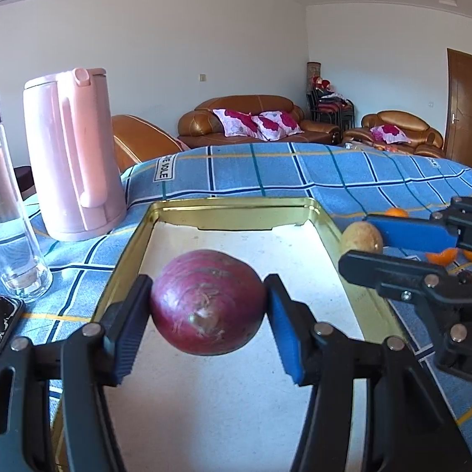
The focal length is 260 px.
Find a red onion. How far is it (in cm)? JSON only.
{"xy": [207, 301], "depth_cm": 8.8}
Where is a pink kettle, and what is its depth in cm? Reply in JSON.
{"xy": [71, 155], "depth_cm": 25.8}
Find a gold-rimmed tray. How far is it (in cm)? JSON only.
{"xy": [235, 203], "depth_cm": 29.4}
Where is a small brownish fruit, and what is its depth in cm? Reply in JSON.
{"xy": [360, 238], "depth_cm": 11.0}
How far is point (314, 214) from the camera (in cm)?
27.7
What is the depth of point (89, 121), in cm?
22.6
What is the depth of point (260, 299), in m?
0.098
